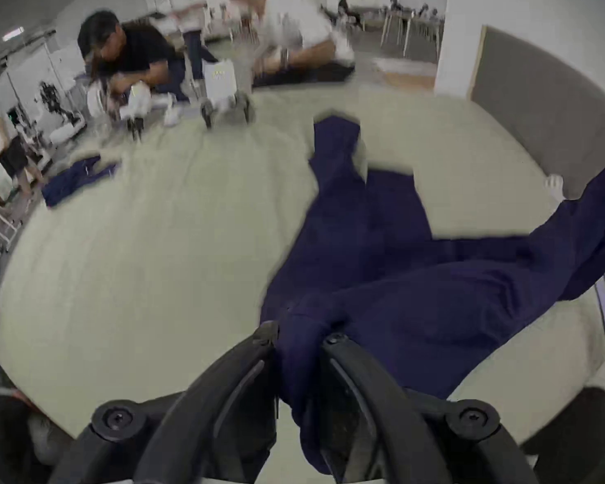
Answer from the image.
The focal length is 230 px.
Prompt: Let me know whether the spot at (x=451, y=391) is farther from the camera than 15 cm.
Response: Yes.

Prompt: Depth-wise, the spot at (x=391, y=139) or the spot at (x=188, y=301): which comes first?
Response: The spot at (x=188, y=301).

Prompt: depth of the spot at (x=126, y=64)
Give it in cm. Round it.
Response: 72 cm.

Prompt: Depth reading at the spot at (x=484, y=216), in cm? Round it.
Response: 40 cm.

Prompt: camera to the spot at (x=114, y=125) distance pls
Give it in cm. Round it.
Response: 80 cm.

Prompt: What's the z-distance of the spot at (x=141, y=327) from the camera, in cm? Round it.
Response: 32 cm.

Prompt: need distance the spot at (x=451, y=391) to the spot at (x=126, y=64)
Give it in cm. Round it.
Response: 162 cm.

